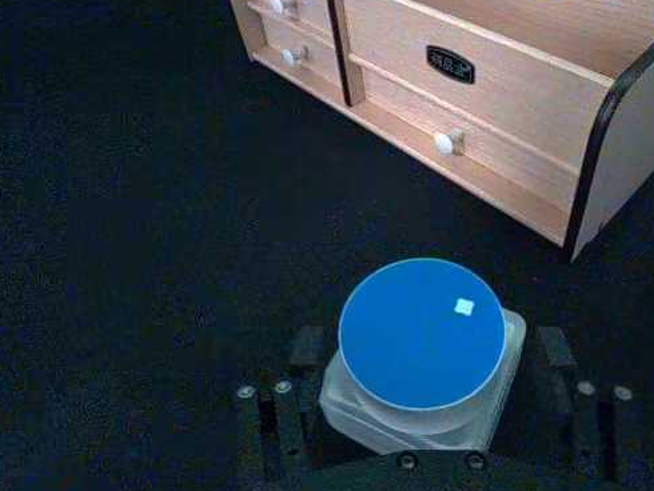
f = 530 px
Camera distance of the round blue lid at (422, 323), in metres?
0.167 metres

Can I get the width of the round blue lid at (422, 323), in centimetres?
5.2 centimetres

